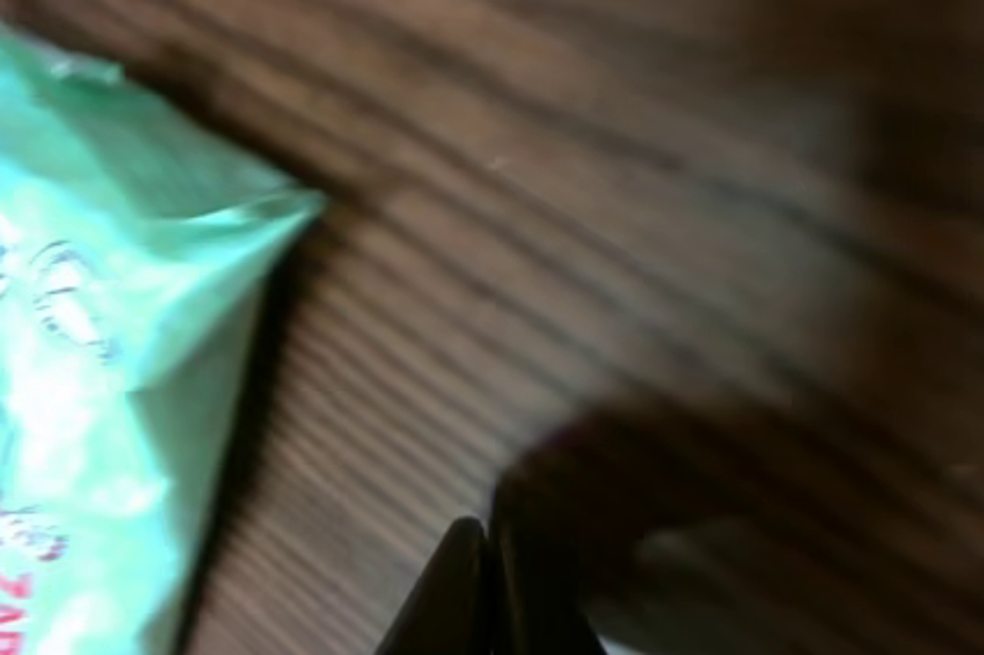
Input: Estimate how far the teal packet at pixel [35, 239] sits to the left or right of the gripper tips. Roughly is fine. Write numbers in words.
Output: Five centimetres left.
